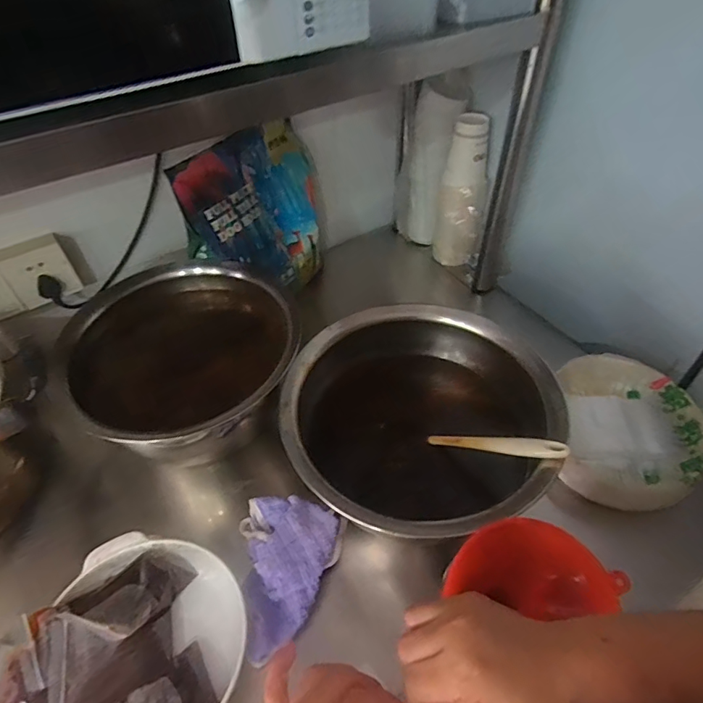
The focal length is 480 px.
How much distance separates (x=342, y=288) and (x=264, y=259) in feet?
1.370

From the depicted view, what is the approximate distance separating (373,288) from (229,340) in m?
0.529

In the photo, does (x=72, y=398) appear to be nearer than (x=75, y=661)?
No

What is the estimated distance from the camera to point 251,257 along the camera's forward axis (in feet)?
2.374

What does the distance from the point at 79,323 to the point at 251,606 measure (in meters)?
0.420

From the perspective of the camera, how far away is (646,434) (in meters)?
0.652

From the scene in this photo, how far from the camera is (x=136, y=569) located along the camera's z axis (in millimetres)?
552

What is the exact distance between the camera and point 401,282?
1.098m

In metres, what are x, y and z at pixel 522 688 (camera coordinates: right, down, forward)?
(0.097, 0.190, 0.269)

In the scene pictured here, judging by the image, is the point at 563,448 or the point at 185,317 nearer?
the point at 563,448

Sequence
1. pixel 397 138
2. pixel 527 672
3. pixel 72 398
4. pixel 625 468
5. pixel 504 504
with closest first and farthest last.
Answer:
pixel 527 672 → pixel 504 504 → pixel 72 398 → pixel 625 468 → pixel 397 138

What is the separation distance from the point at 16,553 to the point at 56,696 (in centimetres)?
21.7

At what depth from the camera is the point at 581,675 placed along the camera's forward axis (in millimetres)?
274

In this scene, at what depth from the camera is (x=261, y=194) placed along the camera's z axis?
75.7 cm

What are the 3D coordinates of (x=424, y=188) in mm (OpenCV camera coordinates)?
(138, -307, 901)

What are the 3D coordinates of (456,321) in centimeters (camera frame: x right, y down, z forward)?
(13.8, -4.0, 62.9)

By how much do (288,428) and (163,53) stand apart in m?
0.582

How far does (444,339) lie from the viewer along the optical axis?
25.49 inches

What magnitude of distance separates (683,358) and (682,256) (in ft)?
0.558

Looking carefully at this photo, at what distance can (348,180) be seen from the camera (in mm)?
998

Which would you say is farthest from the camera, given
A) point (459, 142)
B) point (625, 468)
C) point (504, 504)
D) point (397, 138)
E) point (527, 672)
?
point (397, 138)

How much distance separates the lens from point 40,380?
1.858 feet

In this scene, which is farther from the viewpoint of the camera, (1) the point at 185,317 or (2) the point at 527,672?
(1) the point at 185,317
